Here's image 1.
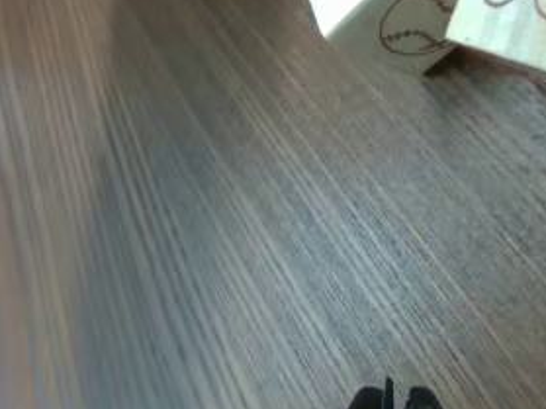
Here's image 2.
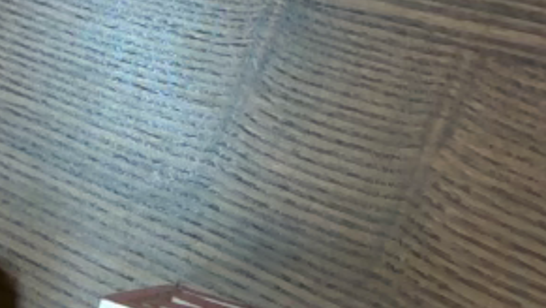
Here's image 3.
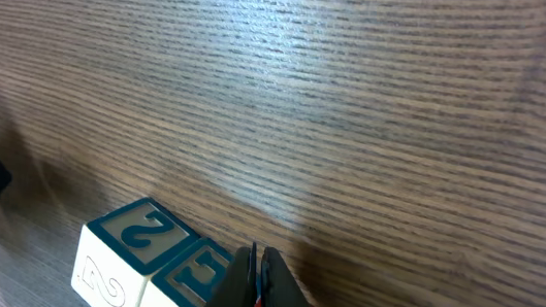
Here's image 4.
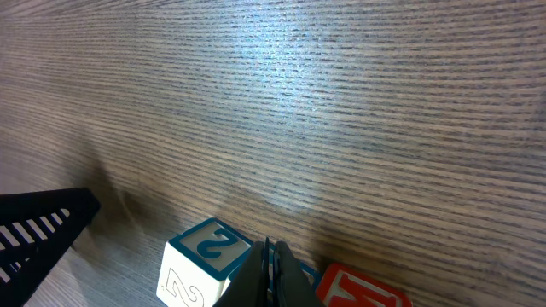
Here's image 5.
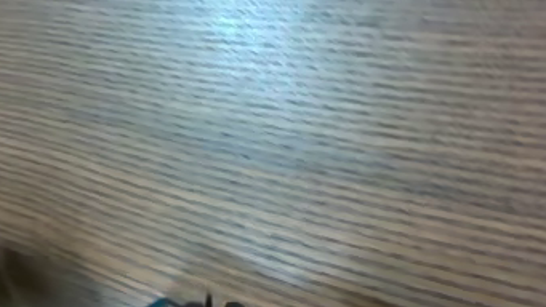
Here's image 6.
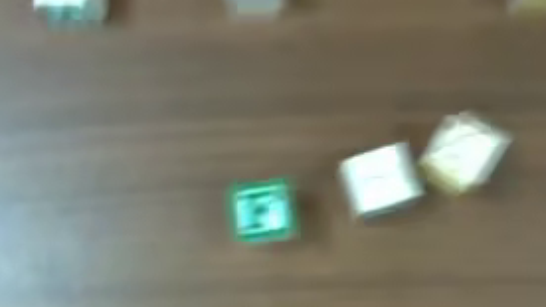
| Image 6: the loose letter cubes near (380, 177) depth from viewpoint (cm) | 33.3 |
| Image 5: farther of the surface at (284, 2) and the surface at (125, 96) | surface at (125, 96) |
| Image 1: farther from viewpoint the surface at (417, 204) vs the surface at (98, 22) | surface at (98, 22) |
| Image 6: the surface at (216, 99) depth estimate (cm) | 38.3 |
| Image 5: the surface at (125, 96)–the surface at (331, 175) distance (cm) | 6.5 |
